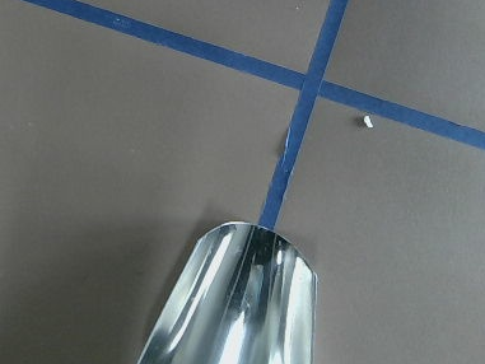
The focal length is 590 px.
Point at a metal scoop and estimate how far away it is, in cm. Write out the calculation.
Pixel: (231, 343)
Endpoints: (162, 313), (313, 321)
Size in pixels = √((313 − 162)² + (321 − 313)²) = 151 px
Actual size ≈ 8.7 cm
Distance from the camera = focal length × actual size / size in pixels = 590 × 8.7 / 151 = 34.0 cm
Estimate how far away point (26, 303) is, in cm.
34.9
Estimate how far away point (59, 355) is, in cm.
34.7
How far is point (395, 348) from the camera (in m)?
0.346
